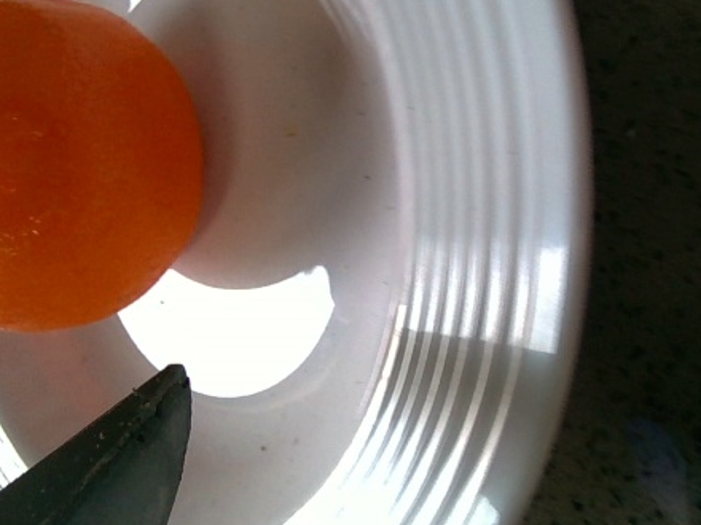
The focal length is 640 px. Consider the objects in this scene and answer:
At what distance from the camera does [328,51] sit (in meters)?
0.13

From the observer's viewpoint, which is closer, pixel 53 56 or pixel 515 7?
pixel 515 7

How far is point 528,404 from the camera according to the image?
8.2 cm

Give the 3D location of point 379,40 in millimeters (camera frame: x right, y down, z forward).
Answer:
(5, -35, 100)

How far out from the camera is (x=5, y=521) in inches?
2.74

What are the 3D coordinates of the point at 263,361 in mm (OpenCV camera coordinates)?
(-20, 23, 152)

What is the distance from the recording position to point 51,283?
0.418 ft

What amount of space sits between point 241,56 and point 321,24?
0.97 inches

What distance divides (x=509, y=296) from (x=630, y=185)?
0.04 meters

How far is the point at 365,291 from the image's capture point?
5.18 inches

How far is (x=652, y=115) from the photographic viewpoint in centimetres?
9.9

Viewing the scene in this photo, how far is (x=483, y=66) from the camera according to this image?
3.33 inches

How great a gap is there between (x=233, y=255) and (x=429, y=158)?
0.240 feet

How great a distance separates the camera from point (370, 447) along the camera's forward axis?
0.11 m

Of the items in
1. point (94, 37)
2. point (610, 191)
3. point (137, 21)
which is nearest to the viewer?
point (610, 191)

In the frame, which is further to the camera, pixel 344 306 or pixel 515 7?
pixel 344 306

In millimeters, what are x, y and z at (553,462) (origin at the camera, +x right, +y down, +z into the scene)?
(38, 38, 117)

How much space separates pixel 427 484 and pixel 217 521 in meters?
0.07

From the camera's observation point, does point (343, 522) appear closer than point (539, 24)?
No

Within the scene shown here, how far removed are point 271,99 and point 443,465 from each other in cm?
9.0

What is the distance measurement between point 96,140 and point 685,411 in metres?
0.12

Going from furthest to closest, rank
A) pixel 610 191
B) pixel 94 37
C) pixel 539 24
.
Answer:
1. pixel 94 37
2. pixel 610 191
3. pixel 539 24

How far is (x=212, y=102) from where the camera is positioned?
155mm
